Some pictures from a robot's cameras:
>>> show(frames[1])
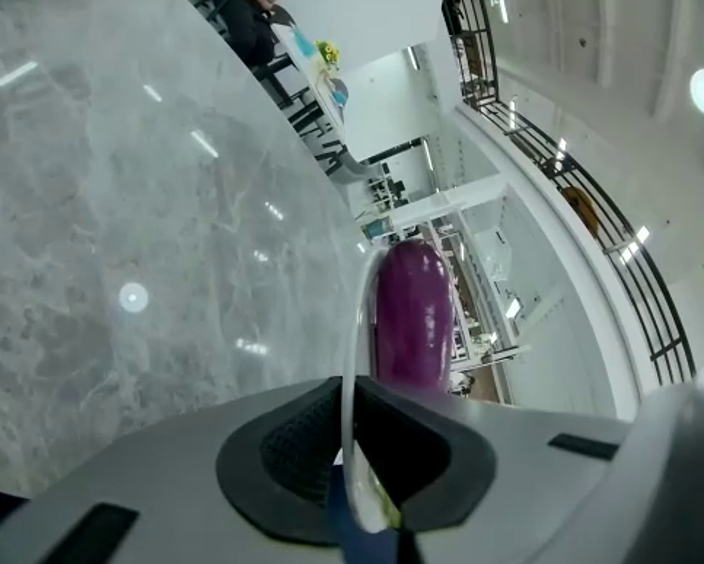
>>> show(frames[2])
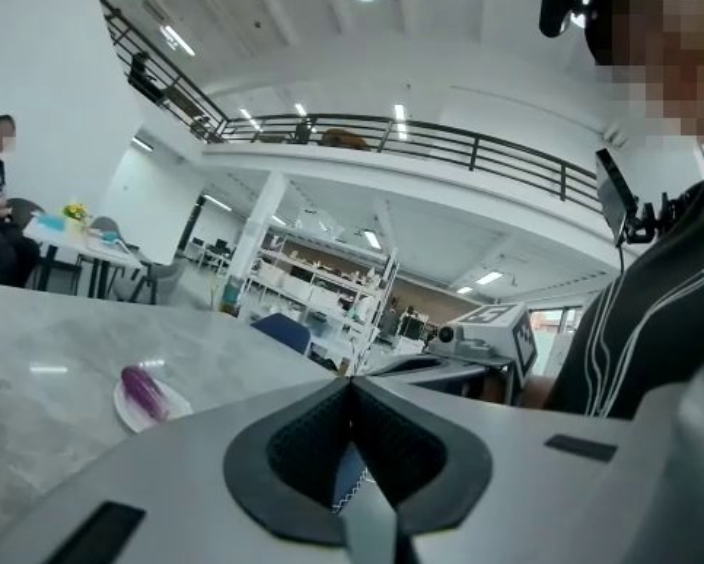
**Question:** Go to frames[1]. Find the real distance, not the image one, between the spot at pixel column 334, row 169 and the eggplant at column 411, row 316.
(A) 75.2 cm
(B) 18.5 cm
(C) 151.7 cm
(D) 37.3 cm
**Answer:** C

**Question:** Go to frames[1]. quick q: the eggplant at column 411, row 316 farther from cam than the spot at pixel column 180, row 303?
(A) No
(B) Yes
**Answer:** A

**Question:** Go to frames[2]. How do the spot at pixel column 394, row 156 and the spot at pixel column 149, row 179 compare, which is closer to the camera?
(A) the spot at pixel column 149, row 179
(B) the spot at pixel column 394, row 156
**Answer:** B

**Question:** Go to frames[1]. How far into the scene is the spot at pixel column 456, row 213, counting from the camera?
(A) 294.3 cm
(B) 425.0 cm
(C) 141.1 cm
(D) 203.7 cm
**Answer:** A

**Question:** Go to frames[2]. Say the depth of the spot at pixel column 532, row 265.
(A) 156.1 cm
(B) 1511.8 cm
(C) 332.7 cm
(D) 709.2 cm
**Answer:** C

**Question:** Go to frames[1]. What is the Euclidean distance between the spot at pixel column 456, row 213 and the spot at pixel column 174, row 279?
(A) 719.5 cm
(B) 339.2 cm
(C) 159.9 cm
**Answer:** B

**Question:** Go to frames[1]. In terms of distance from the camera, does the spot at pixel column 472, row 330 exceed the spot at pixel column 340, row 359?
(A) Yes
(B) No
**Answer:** A

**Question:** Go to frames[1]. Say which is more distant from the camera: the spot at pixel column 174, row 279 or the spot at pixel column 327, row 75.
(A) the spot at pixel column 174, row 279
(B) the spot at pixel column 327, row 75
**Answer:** B

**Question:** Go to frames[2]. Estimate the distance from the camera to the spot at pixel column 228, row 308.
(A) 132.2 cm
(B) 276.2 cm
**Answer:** B

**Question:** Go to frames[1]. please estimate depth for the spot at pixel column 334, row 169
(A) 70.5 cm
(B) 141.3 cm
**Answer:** B

